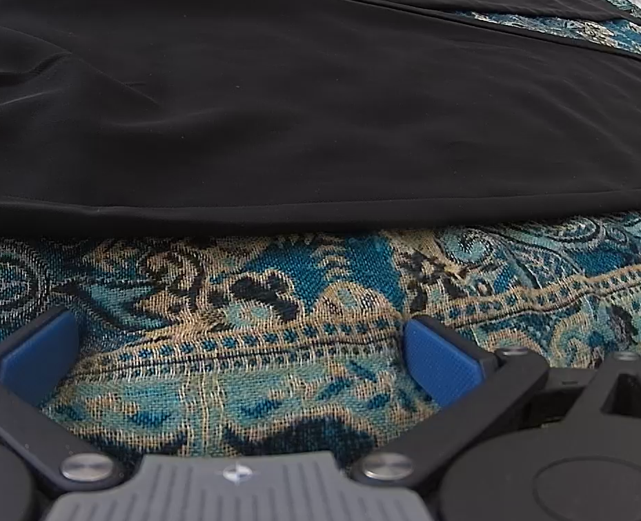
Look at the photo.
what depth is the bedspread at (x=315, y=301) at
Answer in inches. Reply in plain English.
The bedspread at (x=315, y=301) has a depth from the camera of 5.9 in.

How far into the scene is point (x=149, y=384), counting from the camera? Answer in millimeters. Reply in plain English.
The range from the camera to point (x=149, y=384) is 125 mm.

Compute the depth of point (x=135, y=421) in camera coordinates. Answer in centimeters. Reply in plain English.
Point (x=135, y=421) sits 11.7 cm from the camera.

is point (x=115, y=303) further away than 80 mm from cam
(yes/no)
Yes

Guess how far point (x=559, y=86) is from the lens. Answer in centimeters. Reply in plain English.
Point (x=559, y=86) has a depth from the camera of 31.2 cm.

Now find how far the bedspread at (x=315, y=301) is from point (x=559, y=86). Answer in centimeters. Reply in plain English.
From point (x=559, y=86) to the bedspread at (x=315, y=301) it is 26.4 cm.

